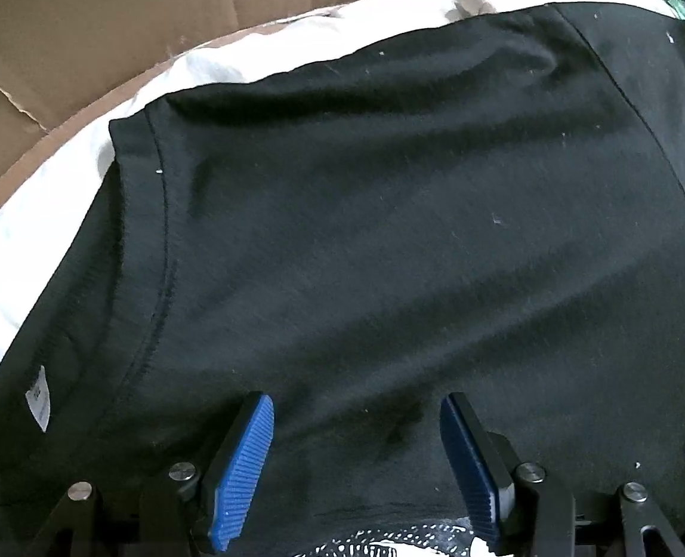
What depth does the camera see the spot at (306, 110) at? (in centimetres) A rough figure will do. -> roughly 15 cm
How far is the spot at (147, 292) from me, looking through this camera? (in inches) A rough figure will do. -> roughly 5 in
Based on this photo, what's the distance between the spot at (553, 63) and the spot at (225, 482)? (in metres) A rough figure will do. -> roughly 0.27 m
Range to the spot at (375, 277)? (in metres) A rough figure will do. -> roughly 0.14 m
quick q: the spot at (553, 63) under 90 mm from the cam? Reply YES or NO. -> NO
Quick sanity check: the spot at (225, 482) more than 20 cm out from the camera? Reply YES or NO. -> NO
